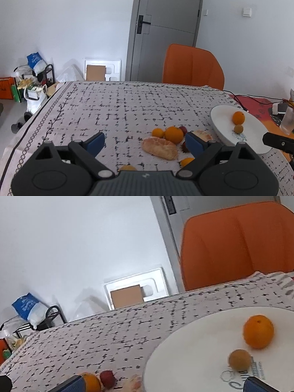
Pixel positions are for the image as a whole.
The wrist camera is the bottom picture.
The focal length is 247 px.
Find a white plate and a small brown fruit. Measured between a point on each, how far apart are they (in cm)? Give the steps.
White plate: at (189, 384), depth: about 27.3 cm
Small brown fruit: at (239, 360), depth: about 26.2 cm
Offset across the image: about 6.2 cm
Depth offset = 27.3 - 26.2 = 1.1 cm
Distance = sqrt(offset across the image^2 + depth offset^2) = sqrt(6.2^2 + 1.1^2) = 6.3 cm
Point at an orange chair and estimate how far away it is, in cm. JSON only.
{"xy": [248, 246], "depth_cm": 76.7}
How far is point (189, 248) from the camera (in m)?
0.727
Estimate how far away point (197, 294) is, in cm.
53.2
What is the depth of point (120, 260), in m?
1.782
